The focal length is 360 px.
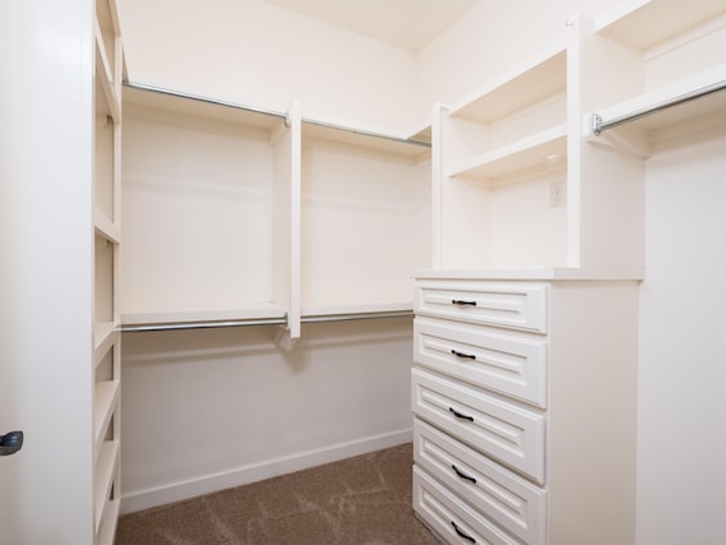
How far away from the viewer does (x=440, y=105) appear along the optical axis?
70.5 inches

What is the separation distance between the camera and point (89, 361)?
0.81 metres

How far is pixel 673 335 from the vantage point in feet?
4.11

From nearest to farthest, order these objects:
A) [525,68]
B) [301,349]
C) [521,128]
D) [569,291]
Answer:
1. [569,291]
2. [525,68]
3. [521,128]
4. [301,349]

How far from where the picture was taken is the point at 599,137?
3.94 ft

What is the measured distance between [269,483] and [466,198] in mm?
1851

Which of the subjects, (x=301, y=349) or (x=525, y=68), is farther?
(x=301, y=349)

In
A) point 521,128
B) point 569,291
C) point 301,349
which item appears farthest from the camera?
point 301,349

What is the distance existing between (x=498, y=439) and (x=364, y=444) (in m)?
1.23

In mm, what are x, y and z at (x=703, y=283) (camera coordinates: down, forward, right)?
(38, 1190, 1118)

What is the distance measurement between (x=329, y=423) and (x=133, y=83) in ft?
6.54

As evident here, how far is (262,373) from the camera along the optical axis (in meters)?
2.02

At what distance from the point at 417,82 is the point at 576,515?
8.46 ft

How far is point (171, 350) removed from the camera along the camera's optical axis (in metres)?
1.81

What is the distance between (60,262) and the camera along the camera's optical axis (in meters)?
0.78

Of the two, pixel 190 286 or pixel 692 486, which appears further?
pixel 190 286

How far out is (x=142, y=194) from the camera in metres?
1.77

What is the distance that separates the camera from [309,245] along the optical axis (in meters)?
2.17

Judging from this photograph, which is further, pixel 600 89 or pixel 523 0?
pixel 523 0

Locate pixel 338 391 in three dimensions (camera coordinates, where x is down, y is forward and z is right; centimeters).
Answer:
(73, 223, -15)

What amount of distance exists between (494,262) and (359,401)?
1.20 meters

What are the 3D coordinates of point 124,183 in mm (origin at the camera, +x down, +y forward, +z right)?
(-430, 1731, -1151)

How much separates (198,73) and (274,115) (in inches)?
20.4
